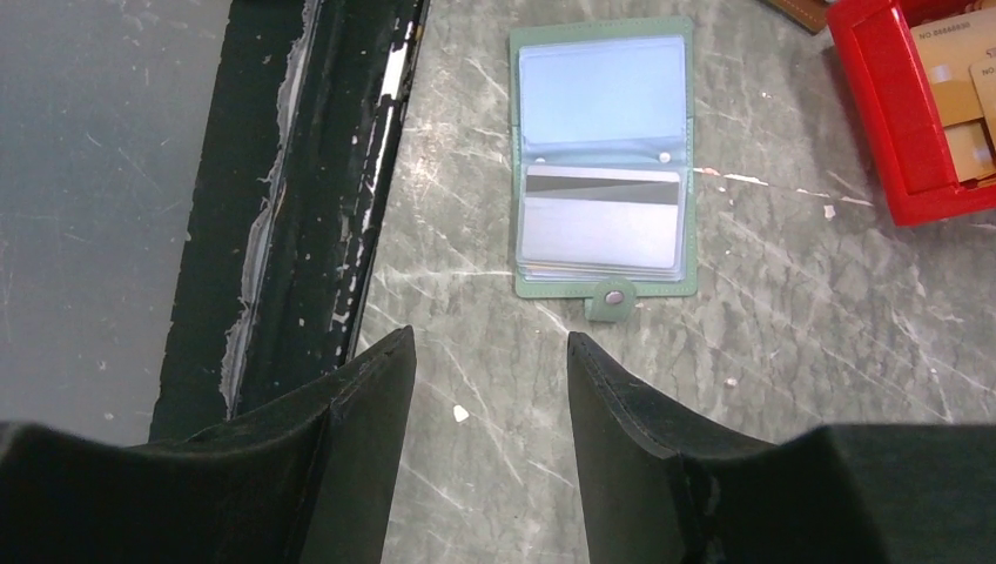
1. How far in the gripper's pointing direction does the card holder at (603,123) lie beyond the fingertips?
174 millimetres ahead.
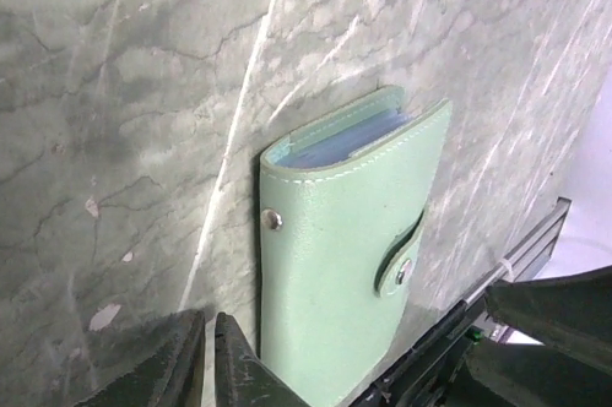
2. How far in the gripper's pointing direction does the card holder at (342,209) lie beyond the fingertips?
22 millimetres ahead.
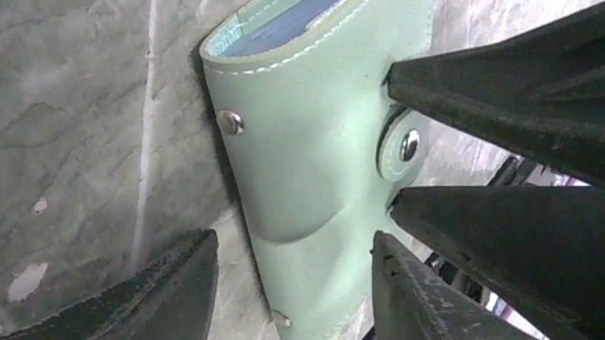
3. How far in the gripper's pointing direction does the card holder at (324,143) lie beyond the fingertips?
15 millimetres ahead.
